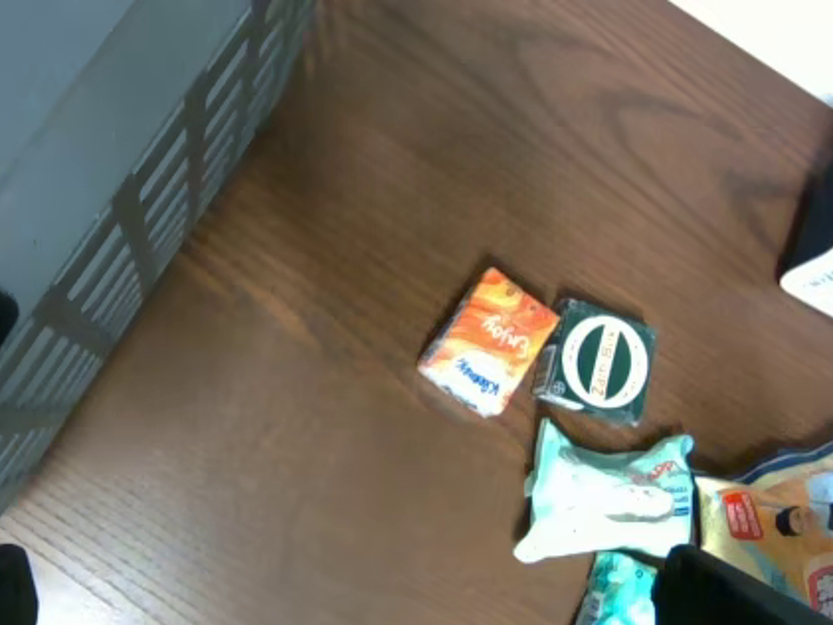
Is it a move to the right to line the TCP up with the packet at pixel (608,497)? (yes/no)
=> yes
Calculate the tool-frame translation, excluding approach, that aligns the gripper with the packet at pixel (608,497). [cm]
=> 15.4 cm right and 16.1 cm down.
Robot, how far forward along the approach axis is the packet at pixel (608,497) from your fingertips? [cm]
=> Approximately 22.3 cm.
